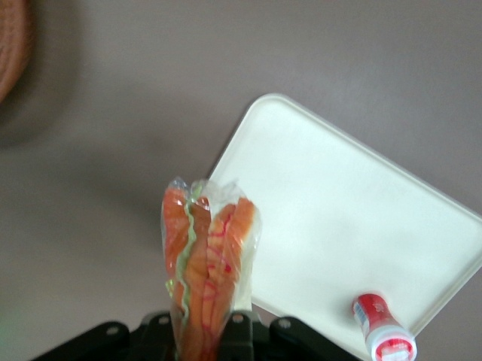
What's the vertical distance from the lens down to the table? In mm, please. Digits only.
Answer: 370
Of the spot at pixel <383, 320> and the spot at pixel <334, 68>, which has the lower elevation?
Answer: spot at pixel <334, 68>
